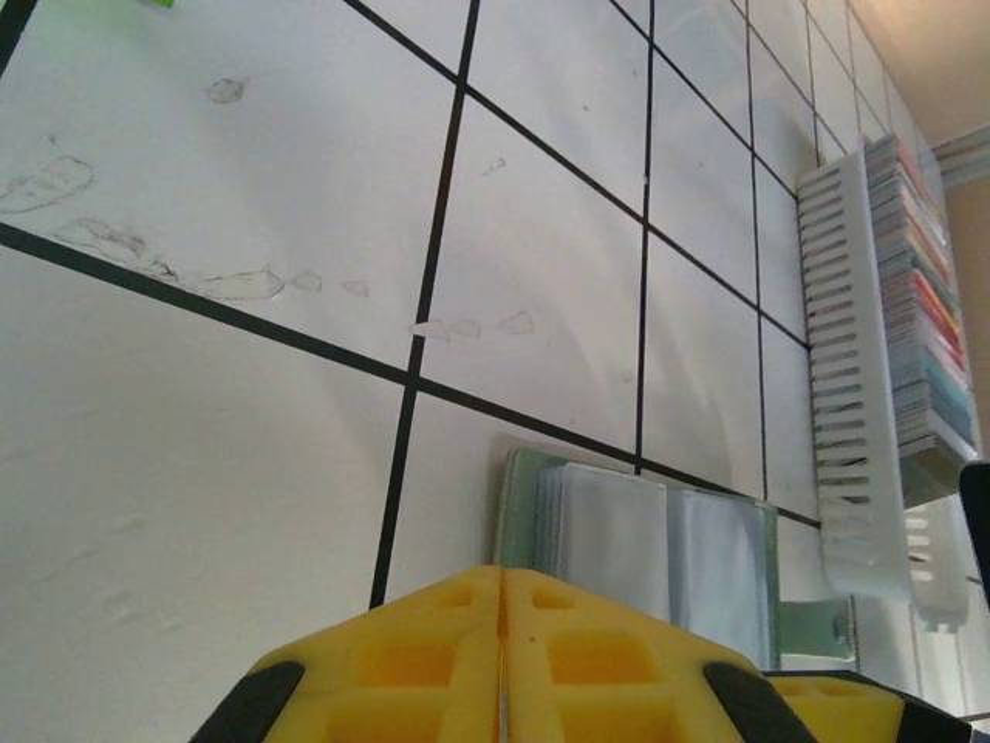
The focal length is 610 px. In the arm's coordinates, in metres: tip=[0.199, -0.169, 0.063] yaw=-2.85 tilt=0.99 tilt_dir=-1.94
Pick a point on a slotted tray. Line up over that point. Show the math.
Slotted tray: at (843, 386)
Spot straight below the gripper: (320, 578)
Offset right in the picture ≈ 0.281 m
Offset up in the picture ≈ 0.086 m
Picture right, in the arm's axes = (cos(yaw), sin(yaw)) = (cos(-2.85), sin(-2.85)) = (-0.958, -0.287)
Picture up, in the arm's axes = (-sin(yaw), cos(yaw)) = (0.287, -0.958)
Move = offset right × picture right + offset up × picture up = 0.281 × (-0.958, -0.287) + 0.086 × (0.287, -0.958) = (-0.245, -0.163) m
Goal = tip + move = (0.199, -0.169) + (-0.245, -0.163) = (-0.046, -0.332) m
Length of the move = √((-0.245)² + (-0.163)²) = 0.294 m
Lined up to begin with (within 0.02 m)? 0.294 ≥ 0.02, so no
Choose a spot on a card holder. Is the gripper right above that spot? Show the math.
Card holder: at (648, 559)
Spot straight below the gripper: (320, 578)
Offset right in the picture ≈ 0.106 m
Offset up in the picture ≈ 0.003 m
Picture right, in the arm's axes = (cos(yaw), sin(yaw)) = (cos(-2.85), sin(-2.85)) = (-0.958, -0.287)
Picture up, in the arm's axes = (-sin(yaw), cos(yaw)) = (0.287, -0.958)
Move = offset right × picture right + offset up × picture up = 0.106 × (-0.958, -0.287) + 0.003 × (0.287, -0.958) = (-0.101, -0.033) m
Goal = tip + move = (0.199, -0.169) + (-0.101, -0.033) = (0.098, -0.202) m
Length of the move = √((-0.101)² + (-0.033)²) = 0.106 m
Lined up (within 0.02 m)? 0.106 ≥ 0.02, so no
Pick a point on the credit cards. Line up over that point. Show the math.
Credit cards: at (913, 265)
Spot straight below the gripper: (320, 578)
Offset right in the picture ≈ 0.293 m
Offset up in the picture ≈ 0.147 m
Picture right, in the arm's axes = (cos(yaw), sin(yaw)) = (cos(-2.85), sin(-2.85)) = (-0.958, -0.287)
Picture up, in the arm's axes = (-sin(yaw), cos(yaw)) = (0.287, -0.958)
Move = offset right × picture right + offset up × picture up = 0.293 × (-0.958, -0.287) + 0.147 × (0.287, -0.958) = (-0.239, -0.225) m
Goal = tip + move = (0.199, -0.169) + (-0.239, -0.225) = (-0.040, -0.394) m
Length of the move = √((-0.239)² + (-0.225)²) = 0.328 m
Lined up to begin with (within 0.02 m)? 0.328 ≥ 0.02, so no
